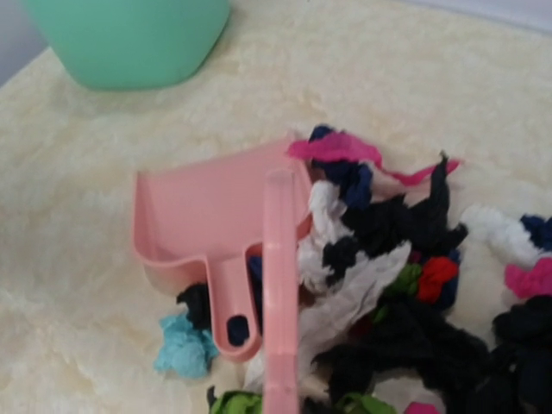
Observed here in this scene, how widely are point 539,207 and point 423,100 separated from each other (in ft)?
0.473

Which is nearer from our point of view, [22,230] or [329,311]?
[329,311]

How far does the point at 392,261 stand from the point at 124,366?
19.3 cm

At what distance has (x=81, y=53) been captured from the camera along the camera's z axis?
1.435 ft

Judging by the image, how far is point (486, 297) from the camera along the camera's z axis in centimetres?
26.7

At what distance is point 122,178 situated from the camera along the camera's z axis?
396 mm

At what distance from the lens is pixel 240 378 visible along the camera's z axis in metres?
0.268

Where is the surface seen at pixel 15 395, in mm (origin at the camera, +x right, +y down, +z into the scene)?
(-190, 140, 285)

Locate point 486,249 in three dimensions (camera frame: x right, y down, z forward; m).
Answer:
(0.150, 0.030, 0.287)

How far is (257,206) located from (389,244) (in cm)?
11.5

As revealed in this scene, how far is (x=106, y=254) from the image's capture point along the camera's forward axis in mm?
347

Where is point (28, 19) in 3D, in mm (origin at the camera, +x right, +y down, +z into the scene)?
(-382, -295, 607)

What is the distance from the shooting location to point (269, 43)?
482mm

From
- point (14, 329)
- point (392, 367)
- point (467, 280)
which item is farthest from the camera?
point (14, 329)

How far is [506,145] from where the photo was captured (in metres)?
0.337

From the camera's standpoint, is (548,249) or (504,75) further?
(504,75)

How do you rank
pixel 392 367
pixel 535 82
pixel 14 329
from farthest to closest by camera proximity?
pixel 535 82
pixel 14 329
pixel 392 367

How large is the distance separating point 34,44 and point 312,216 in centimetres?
59.5

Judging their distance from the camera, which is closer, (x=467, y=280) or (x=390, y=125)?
(x=467, y=280)

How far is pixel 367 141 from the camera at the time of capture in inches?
14.39

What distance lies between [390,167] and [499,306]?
13.8cm

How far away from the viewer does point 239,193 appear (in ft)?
1.175

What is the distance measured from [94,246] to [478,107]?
0.356 meters
